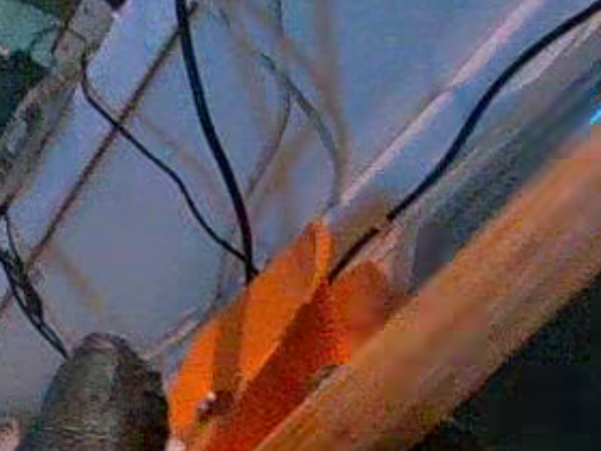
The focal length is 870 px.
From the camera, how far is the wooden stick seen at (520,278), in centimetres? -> Looks like 8.0 cm.
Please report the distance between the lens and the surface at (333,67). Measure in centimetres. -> Approximately 56.2 cm.
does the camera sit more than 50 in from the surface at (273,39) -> No
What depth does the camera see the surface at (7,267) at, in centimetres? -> Looks like 67.8 cm.
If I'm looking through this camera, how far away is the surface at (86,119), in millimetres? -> Around 595 mm.
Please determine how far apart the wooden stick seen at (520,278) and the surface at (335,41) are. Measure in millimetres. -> They're about 486 mm apart.
